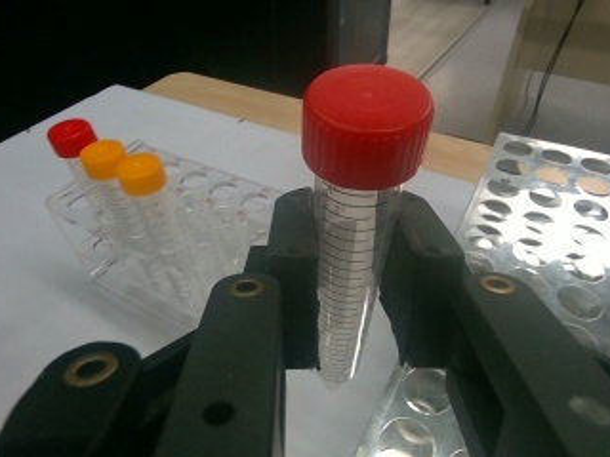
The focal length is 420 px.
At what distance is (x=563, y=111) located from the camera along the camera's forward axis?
1754mm

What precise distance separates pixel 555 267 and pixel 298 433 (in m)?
0.155

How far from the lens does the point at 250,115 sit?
501mm

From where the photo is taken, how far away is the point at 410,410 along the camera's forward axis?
0.152 meters

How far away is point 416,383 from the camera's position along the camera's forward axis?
15.9 cm

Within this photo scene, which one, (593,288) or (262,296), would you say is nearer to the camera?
(262,296)

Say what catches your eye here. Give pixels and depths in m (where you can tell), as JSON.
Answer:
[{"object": "red-capped tube", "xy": [71, 143], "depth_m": 0.203}, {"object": "metal perforated rack", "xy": [582, 219], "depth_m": 0.218}, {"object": "clear plastic rack", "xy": [143, 258]}]

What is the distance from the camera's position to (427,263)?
7.5 centimetres

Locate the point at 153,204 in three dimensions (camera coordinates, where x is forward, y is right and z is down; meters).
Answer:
(0.198, -0.072, -0.011)

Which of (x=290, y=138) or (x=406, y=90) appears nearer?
(x=406, y=90)

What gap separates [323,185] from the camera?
0.069m

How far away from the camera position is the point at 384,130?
0.185 feet

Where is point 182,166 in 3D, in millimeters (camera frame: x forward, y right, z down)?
(277, -81, -41)

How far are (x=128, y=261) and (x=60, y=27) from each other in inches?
35.34

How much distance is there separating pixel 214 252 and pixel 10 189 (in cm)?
27.9

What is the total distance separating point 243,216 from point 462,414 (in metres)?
0.182

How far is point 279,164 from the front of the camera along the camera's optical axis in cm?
39.3

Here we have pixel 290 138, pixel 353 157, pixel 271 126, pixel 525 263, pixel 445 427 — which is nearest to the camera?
pixel 353 157
